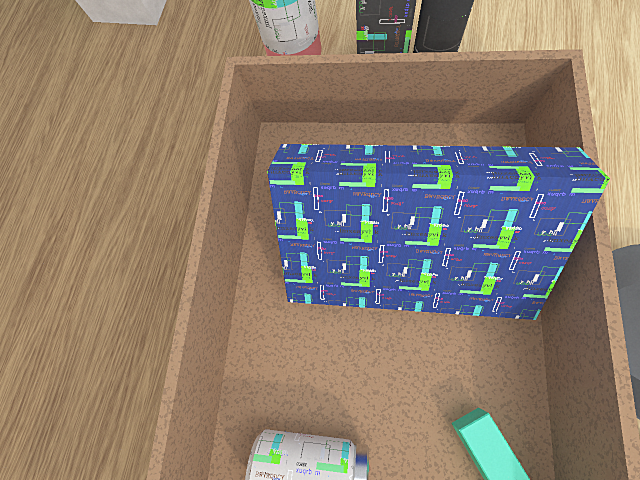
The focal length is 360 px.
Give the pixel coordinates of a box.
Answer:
(430, 224)

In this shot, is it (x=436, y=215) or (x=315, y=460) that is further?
(x=315, y=460)

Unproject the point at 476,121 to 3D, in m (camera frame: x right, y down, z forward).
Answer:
(0.218, -0.165, 0.498)

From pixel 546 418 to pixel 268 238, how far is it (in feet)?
1.271

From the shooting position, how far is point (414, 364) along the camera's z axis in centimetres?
42.2

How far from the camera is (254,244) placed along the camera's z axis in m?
0.488

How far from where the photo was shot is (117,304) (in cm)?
117.9

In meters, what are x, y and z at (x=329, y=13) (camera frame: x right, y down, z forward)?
(0.016, -0.376, 0.593)

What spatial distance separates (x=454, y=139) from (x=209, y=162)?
0.331 metres

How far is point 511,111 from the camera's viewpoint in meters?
0.472

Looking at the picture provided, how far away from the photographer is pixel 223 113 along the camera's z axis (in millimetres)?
414

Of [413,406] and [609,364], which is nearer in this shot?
[609,364]

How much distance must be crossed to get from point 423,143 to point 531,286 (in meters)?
0.241

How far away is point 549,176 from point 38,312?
1.487 m

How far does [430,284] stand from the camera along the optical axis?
37.9 centimetres

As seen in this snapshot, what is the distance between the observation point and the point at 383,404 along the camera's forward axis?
0.414 metres

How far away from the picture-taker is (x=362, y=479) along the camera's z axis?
1.102ft

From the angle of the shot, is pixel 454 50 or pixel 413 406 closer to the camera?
pixel 413 406
